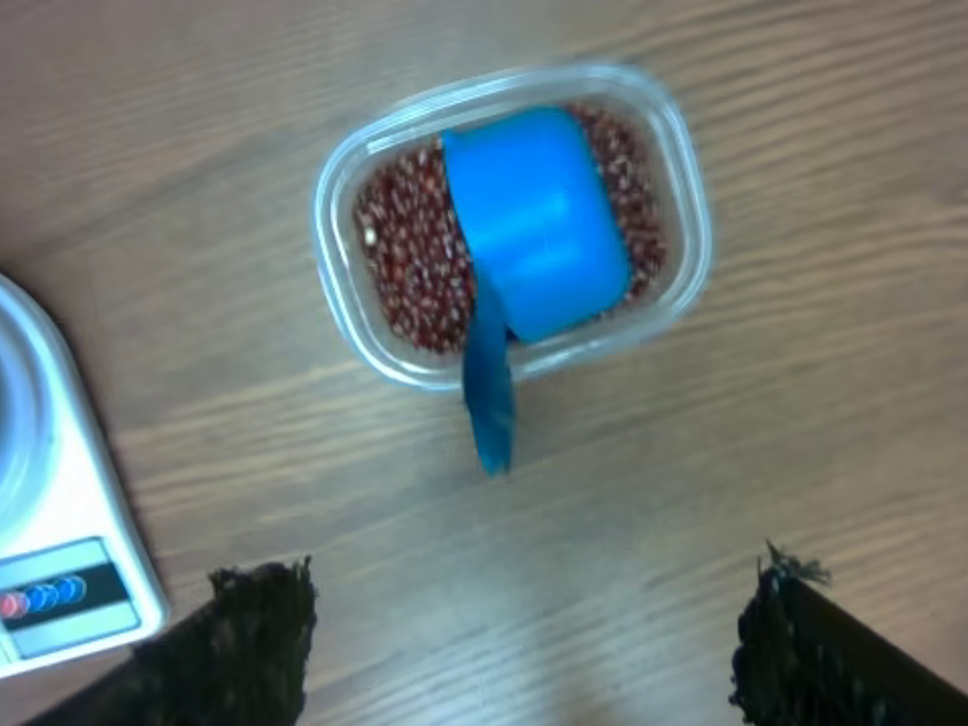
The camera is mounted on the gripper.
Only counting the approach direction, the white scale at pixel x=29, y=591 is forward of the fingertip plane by 17.3 centimeters.
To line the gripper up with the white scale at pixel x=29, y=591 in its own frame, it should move 25.5 centimeters left and 16.9 centimeters down.
